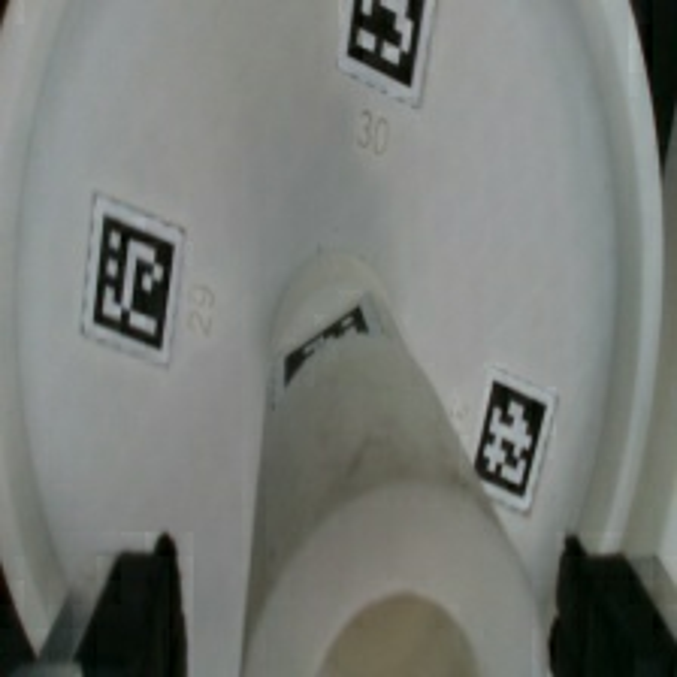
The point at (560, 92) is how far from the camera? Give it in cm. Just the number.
14.5
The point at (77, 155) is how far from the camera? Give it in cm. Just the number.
13.4
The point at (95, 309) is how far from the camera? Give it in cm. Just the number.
14.1
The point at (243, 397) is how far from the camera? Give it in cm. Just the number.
15.1
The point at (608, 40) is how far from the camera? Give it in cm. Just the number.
13.5
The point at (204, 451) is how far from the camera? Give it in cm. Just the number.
15.2
